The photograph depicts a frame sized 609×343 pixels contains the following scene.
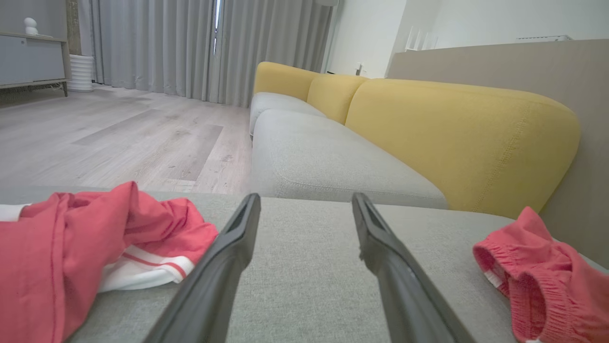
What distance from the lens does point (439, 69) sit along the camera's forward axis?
1.261 metres

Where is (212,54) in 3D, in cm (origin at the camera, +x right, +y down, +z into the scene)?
(-121.8, -169.5, 303.7)

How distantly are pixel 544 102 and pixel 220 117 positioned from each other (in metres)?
2.460

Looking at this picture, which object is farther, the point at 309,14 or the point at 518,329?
the point at 309,14

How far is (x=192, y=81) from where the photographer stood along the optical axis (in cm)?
311.2

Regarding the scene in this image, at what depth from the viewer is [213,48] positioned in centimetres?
301.3

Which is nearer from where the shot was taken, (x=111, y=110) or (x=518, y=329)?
(x=518, y=329)

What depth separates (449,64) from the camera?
120.4cm

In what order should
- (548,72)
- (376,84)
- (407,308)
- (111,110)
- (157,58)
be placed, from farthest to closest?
1. (157,58)
2. (111,110)
3. (376,84)
4. (548,72)
5. (407,308)

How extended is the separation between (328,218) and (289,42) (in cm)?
345.0

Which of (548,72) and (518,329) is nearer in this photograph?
(518,329)

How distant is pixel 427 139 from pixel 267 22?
9.997ft

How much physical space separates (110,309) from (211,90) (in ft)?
11.593

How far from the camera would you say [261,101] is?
1873 mm

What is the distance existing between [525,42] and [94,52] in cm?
403.5

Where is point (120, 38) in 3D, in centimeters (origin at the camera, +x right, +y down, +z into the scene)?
(-225.0, -175.1, 271.0)

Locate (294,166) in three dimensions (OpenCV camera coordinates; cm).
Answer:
(-2.7, -4.1, 61.5)

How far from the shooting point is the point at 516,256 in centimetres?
23.5

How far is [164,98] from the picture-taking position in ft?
9.263

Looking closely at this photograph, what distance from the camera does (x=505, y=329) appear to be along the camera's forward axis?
21.7cm

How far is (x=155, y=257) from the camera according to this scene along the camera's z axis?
0.669 ft

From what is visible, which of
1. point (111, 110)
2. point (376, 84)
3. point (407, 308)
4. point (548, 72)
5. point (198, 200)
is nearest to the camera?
point (407, 308)

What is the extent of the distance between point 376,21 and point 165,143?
1938mm
